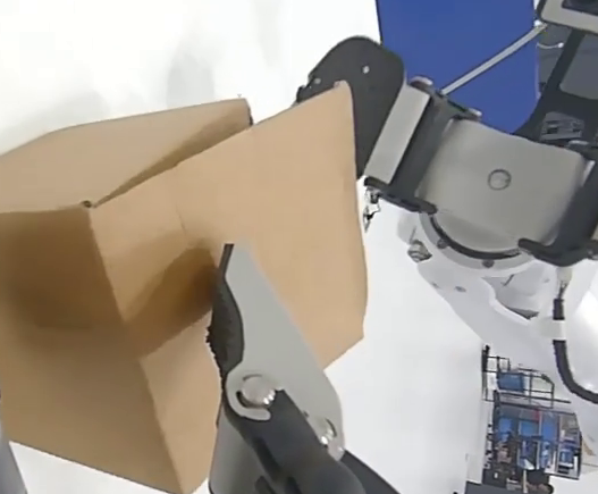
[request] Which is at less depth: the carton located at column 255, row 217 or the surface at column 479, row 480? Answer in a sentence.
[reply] The carton located at column 255, row 217 is closest.
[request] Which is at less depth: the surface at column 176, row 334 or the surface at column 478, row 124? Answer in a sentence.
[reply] The surface at column 176, row 334 is closest.
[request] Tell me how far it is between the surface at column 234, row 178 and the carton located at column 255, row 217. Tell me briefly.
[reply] Somewhere around 1.3 cm.
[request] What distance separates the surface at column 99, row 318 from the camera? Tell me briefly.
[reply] 11.1 cm, roughly.
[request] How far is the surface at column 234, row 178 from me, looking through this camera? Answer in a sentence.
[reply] The surface at column 234, row 178 sits about 13.1 cm away.
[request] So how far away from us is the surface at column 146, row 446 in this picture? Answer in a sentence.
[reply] The depth is 12.5 cm.
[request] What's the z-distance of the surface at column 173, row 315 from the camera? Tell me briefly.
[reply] Approximately 12.0 cm.
